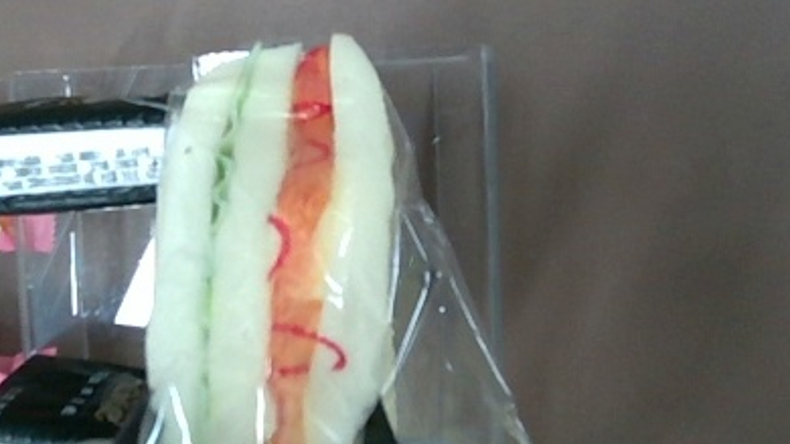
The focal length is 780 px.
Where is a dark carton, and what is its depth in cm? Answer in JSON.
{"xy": [47, 161], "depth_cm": 21.7}
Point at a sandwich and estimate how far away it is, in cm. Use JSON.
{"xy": [270, 333], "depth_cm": 13.6}
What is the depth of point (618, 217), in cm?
34.0
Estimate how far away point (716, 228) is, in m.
0.336
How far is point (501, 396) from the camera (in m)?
0.348
